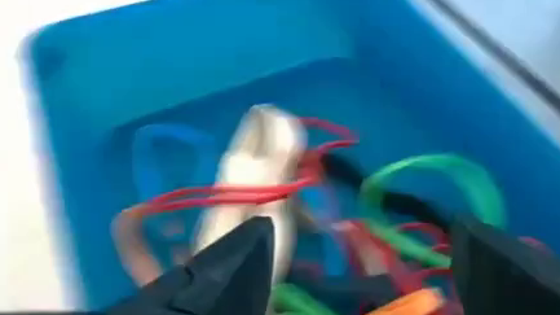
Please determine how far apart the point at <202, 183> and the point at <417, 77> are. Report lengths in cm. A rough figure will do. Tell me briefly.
Best guess: 14 cm.
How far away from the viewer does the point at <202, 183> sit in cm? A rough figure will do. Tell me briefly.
Depth: 24 cm.
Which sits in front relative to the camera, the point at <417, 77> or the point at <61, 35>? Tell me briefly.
The point at <61, 35> is in front.
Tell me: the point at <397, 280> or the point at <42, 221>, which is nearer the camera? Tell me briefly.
Should be the point at <397, 280>.
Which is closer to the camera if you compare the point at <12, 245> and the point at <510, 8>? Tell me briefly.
It's the point at <12, 245>.
